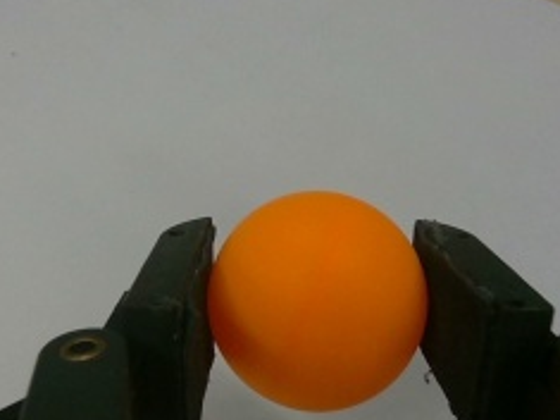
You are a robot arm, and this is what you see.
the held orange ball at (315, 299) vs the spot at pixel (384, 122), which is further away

the spot at pixel (384, 122)

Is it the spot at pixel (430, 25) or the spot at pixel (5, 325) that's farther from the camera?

the spot at pixel (430, 25)

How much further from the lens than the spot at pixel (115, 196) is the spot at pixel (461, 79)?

roughly 1.9 inches

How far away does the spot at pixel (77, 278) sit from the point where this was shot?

roughly 6.6 inches

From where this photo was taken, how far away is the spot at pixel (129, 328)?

roughly 2.8 inches

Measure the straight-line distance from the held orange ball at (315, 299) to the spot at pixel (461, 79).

roughly 7.4 inches

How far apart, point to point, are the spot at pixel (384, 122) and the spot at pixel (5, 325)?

roughly 6.3 inches

